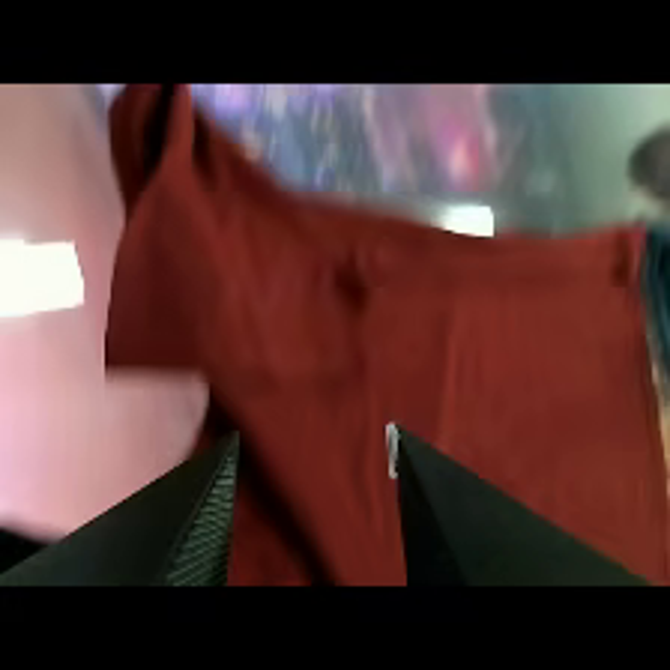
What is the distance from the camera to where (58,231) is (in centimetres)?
34.1

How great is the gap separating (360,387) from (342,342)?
0.099ft

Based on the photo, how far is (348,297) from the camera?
46.1cm

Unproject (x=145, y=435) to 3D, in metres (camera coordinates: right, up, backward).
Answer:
(-0.083, -0.044, -0.356)

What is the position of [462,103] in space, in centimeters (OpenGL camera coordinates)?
(12.3, 20.0, -58.9)

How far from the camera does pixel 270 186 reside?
0.43 meters

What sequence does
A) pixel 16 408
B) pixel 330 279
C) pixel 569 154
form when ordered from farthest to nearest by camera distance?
1. pixel 569 154
2. pixel 330 279
3. pixel 16 408

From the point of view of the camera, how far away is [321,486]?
0.41 m

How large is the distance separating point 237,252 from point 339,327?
0.09 metres

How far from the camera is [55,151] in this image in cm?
34.5

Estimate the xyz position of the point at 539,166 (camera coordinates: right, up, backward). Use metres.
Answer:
(0.208, 0.165, -0.656)

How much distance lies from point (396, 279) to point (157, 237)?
0.18m

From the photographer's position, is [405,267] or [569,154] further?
[569,154]

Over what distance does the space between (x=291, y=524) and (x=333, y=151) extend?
0.799 ft

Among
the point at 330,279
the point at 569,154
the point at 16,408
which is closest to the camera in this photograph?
the point at 16,408

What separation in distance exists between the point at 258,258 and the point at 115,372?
114 mm

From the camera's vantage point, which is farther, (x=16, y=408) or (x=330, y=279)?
(x=330, y=279)

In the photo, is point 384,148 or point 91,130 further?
point 384,148

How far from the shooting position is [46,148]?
0.34 meters

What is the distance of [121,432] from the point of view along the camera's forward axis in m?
0.35

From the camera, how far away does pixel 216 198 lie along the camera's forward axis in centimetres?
40.6

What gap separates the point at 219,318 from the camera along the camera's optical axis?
38.3 centimetres

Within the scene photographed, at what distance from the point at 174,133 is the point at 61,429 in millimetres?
165
